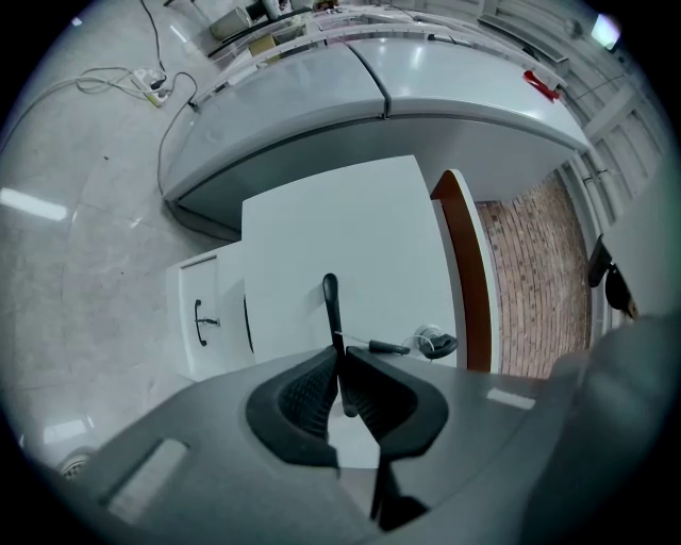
Prompt: Let me know whether the spot at (236, 300) is farther from the camera than 70cm. True or false?
Response: False

Prompt: From the spot at (368, 132), how far is the spot at (212, 333) in centimeters?
Response: 57.8cm

Prompt: Estimate how far from the lens the spot at (276, 147) is. [centimeters]
Response: 30.0cm, roughly.

